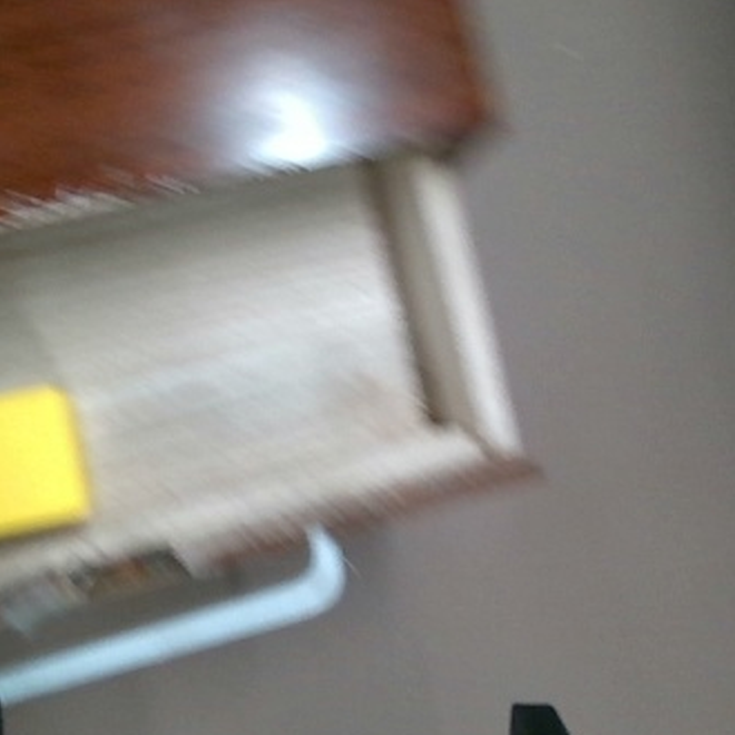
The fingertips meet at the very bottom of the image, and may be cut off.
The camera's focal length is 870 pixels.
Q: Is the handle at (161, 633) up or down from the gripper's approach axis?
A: To aim directly at the handle at (161, 633), the end effector must shift, in its own frame, down.
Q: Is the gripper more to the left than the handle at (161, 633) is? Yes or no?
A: No.
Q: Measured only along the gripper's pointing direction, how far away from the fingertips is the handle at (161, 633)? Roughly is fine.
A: The forward offset of the handle at (161, 633) from the gripper's fingertips along the gripper's axis is 19 cm.
